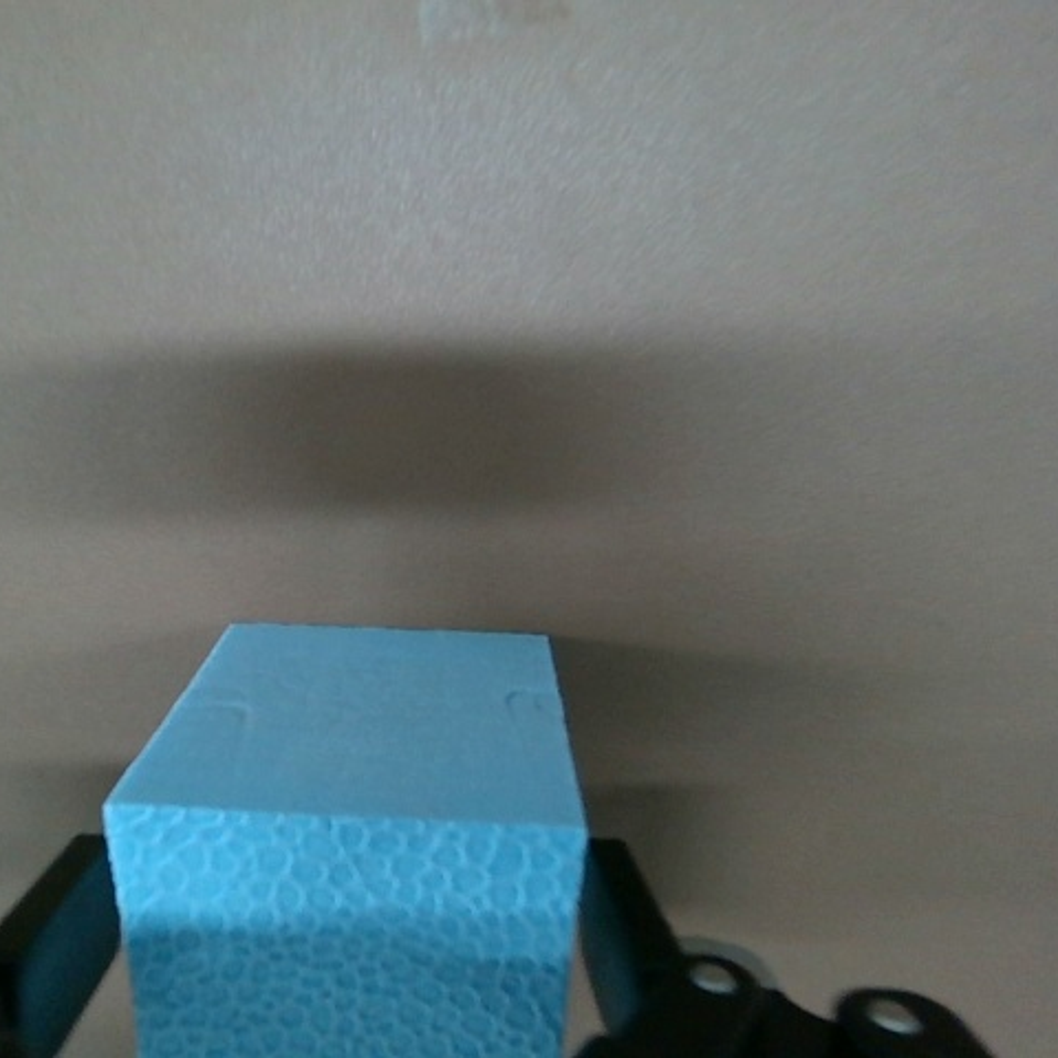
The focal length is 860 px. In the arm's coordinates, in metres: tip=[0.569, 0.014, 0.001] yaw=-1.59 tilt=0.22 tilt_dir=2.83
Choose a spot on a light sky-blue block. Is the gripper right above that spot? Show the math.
Light sky-blue block: at (347, 851)
Going straight down, the gripper lands at: (358, 826)
Offset right in the image ≈ 0.006 m
Offset up in the image ≈ 0.038 m (as if seen from straight overhead; perspective puts the point's pixel below the landing spot)
Image right, in the arm's axes = (cos(yaw), sin(yaw)) = (cos(-1.59), sin(-1.59)) = (-0.019, -1.000)
Image up, in the arm's axes = (-sin(yaw), cos(yaw)) = (1.000, -0.019)
Move = offset right × image right + offset up × image up = 0.006 × (-0.019, -1.000) + 0.038 × (1.000, -0.019) = (0.038, -0.007) m
Goal = tip + move = (0.569, 0.014) + (0.038, -0.007) = (0.607, 0.007) m
Distance to move = √(0.038² + (-0.007)²) = 0.039 m
Lined up (within 0.02 m)? 0.039 ≥ 0.02, so no
